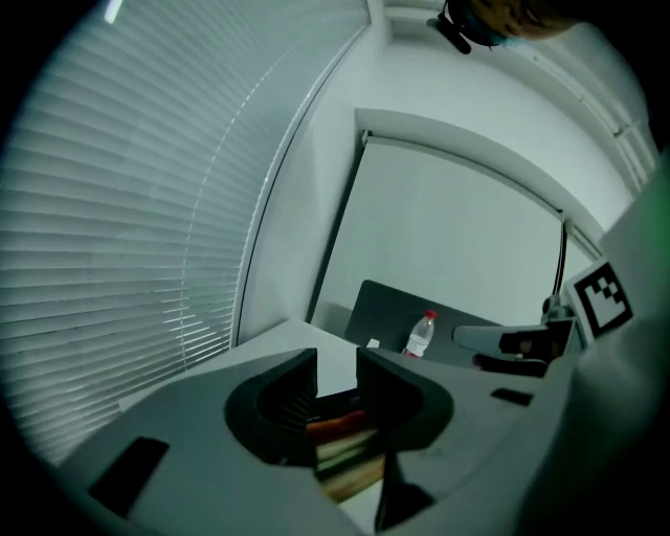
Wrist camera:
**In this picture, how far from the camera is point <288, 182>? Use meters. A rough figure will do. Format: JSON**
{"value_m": 0.40}

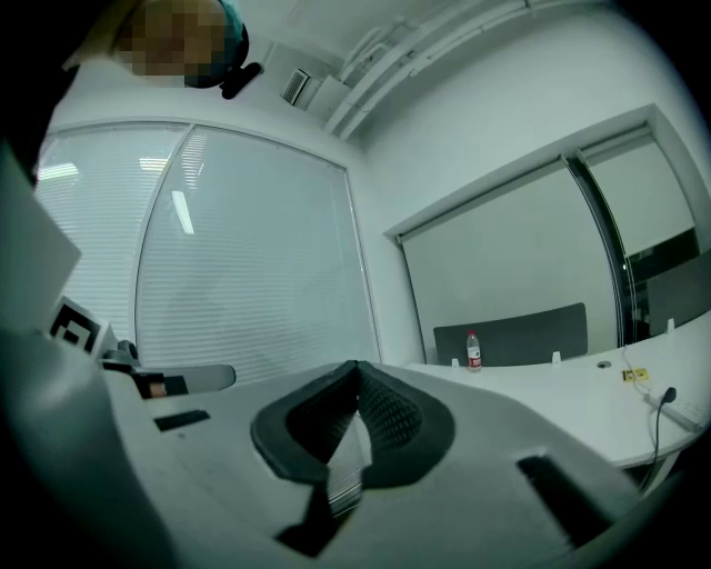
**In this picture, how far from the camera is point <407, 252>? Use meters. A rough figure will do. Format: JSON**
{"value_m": 1.32}

